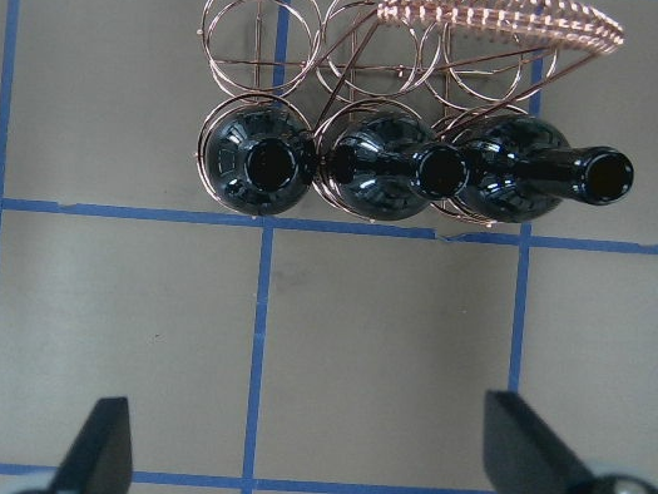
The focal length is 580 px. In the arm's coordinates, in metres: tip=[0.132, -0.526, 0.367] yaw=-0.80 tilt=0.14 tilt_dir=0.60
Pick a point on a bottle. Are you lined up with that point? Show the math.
Bottle: pixel (525, 168)
Going straight down, the gripper lands at: (265, 276)
Gap right in the image ≈ 0.149 m
Gap up in the image ≈ 0.080 m
Image right, in the arm's axes = (cos(yaw), sin(yaw)) = (cos(-0.80), sin(-0.80)) = (0.697, -0.717)
Image up, in the arm's axes = (-sin(yaw), cos(yaw)) = (0.717, 0.697)
Move = gap right × image right + gap up × image up = 0.149 × (0.697, -0.717) + 0.080 × (0.717, 0.697) = (0.161, -0.051) m
Target = tip + move = (0.132, -0.526) + (0.161, -0.051) = (0.293, -0.577) m
Distance to move = √(0.161² + (-0.051)²) = 0.169 m
Lined up (within 0.02 m)? 0.169 ≥ 0.02, so no
